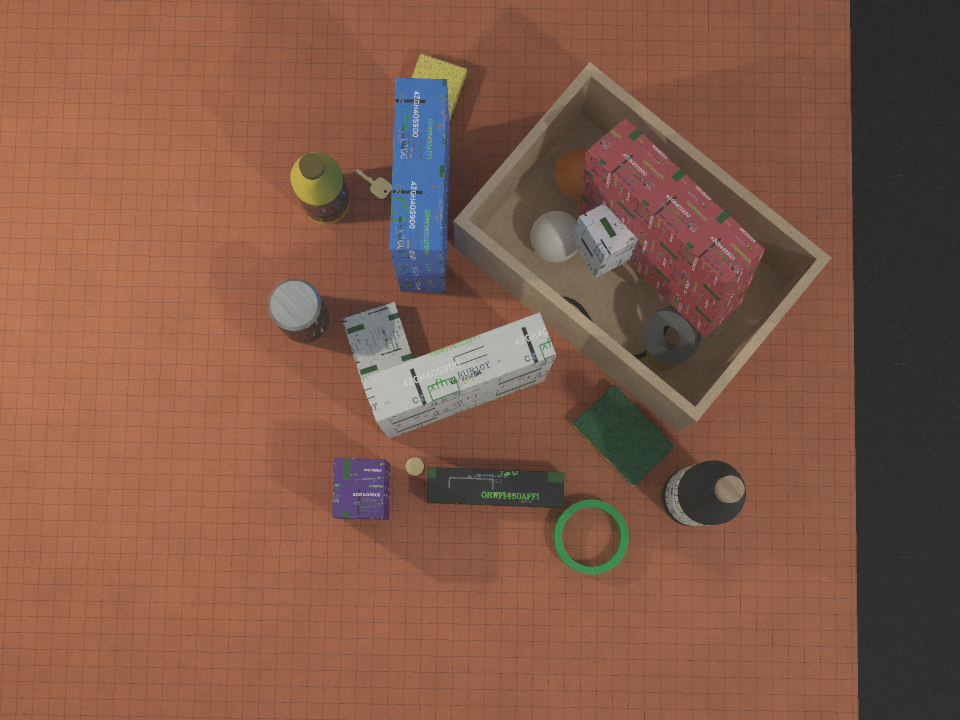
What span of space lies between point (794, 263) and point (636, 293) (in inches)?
8.33

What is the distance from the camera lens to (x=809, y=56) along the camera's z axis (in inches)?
80.15

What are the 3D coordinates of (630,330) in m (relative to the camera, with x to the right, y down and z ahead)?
(0.198, -0.039, 1.986)

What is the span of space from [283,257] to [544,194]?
0.356 meters

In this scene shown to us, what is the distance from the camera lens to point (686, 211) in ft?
5.690

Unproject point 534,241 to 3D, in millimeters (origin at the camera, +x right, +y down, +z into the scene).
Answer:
(70, -153, 1952)

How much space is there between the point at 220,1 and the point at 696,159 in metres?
0.687

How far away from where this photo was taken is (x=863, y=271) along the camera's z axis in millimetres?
2700

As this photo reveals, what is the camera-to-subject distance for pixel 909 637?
262.3 cm

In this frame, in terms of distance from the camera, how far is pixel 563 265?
6.548 feet

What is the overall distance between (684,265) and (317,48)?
0.612 meters

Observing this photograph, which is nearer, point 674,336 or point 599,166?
point 599,166

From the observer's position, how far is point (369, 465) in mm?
1840

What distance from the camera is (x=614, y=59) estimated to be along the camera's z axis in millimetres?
2033

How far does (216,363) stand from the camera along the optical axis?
6.493 ft

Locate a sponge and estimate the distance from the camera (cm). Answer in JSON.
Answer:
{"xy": [623, 435], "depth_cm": 194.8}

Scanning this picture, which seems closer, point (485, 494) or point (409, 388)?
point (409, 388)
